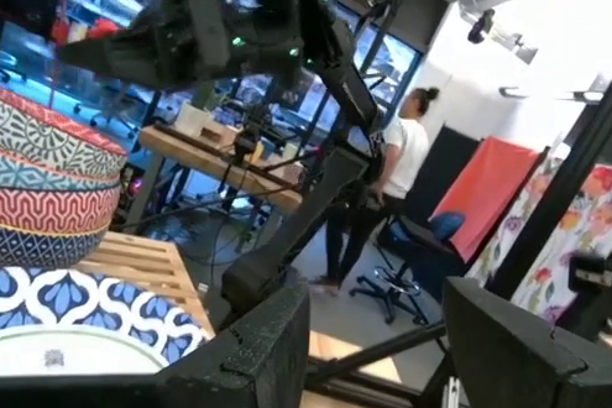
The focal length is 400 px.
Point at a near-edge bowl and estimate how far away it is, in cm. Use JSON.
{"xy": [38, 210], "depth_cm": 31.8}
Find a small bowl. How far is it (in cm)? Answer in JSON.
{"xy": [11, 123], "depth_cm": 29.9}
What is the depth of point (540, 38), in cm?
482.2
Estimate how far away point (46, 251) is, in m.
0.330
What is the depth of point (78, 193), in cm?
32.5
